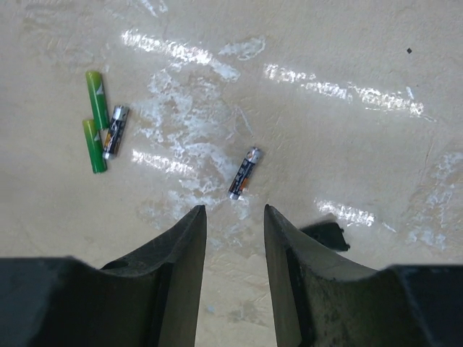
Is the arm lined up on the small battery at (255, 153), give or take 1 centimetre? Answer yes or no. no
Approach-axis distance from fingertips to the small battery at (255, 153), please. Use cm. 7 centimetres
